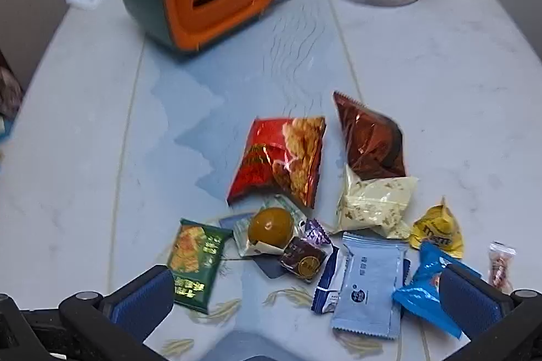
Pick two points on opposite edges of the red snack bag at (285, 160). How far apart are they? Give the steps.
Physical span ≈ 7.5 cm
Endpoints: (242, 158), (320, 162)
Span in pixels = sqrt((320 - 242)^2 + (162 - 158)^2) = 78 px
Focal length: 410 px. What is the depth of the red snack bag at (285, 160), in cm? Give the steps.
Distance from the camera = focal length * physical span / span in pixels = 410 * 7.5 / 78 = 39.4 cm
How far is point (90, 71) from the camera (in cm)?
52.3
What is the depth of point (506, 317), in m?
0.081
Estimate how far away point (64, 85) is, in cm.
50.7
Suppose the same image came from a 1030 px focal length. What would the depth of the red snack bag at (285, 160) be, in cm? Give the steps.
Distance from the camera = focal length * physical span / span in pixels = 1030 * 7.5 / 78 = 99.0 cm
